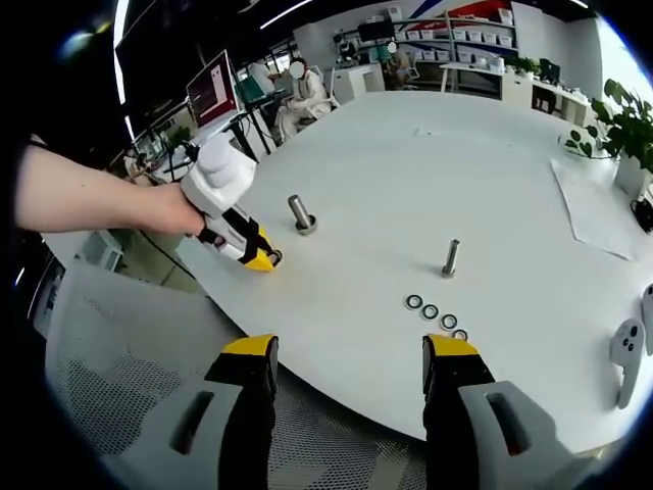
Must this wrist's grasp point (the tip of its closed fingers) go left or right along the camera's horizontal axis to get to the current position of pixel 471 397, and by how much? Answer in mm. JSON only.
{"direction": "right", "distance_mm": 33}

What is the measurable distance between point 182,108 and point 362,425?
538.2 centimetres

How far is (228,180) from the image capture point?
0.192m

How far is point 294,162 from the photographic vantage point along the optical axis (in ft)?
1.845

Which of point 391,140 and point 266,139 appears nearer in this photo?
point 391,140

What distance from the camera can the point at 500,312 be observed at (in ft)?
0.617

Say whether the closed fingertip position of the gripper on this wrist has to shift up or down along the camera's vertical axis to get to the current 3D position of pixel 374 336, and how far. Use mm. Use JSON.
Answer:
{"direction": "down", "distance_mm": 47}

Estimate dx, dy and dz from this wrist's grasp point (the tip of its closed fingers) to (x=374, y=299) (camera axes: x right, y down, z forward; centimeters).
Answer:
(2.8, 1.2, 12.1)

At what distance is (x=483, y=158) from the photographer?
37.2cm

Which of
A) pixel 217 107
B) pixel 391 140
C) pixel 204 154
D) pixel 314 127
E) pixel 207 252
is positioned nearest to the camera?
pixel 204 154

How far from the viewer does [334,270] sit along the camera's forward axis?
293 mm

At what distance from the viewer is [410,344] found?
0.202 metres

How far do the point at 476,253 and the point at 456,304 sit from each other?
0.264 ft

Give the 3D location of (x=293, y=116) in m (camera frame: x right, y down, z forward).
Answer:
(-0.585, -1.515, 2.231)

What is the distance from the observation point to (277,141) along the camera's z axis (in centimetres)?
249.9

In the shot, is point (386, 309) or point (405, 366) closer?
point (405, 366)

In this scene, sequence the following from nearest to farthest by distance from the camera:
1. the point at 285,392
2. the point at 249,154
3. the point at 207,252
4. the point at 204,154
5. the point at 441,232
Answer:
1. the point at 204,154
2. the point at 285,392
3. the point at 441,232
4. the point at 207,252
5. the point at 249,154

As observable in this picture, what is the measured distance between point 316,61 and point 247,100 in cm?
380.9

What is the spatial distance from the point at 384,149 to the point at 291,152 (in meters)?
0.301

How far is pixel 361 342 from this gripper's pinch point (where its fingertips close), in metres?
0.106

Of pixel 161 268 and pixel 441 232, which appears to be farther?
pixel 161 268

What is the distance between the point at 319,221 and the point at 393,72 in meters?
4.601

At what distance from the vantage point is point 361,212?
353mm

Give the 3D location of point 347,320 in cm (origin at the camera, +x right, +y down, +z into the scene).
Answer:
(0.6, 9.0, 24.1)

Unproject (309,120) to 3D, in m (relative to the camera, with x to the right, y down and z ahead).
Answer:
(-0.386, -1.457, 2.265)

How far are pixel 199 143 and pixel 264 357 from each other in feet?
2.300

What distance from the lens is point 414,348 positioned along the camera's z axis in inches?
7.79
